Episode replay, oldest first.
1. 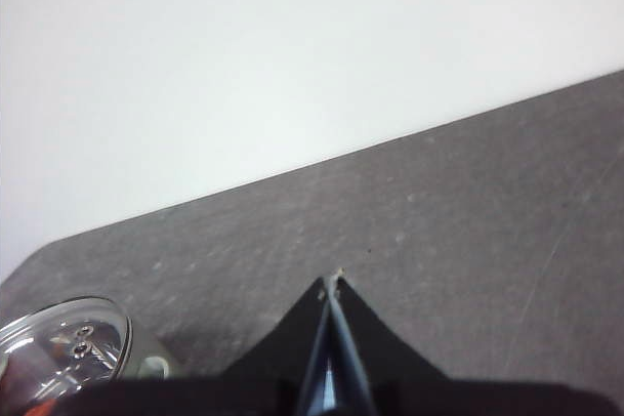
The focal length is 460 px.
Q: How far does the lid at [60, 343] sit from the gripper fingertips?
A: The lid at [60, 343] is 43.3 cm away.
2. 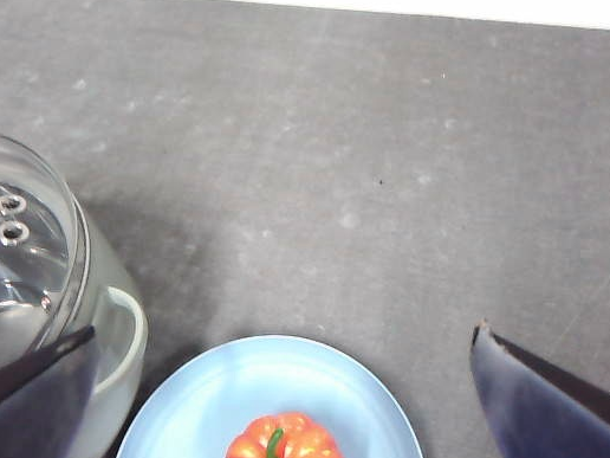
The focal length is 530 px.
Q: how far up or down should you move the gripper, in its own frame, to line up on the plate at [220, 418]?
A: Looks like 18.6 cm down.
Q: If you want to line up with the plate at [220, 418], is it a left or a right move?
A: Looks like left.
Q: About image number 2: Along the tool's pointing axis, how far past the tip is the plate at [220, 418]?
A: The plate at [220, 418] is 19.3 cm ahead.
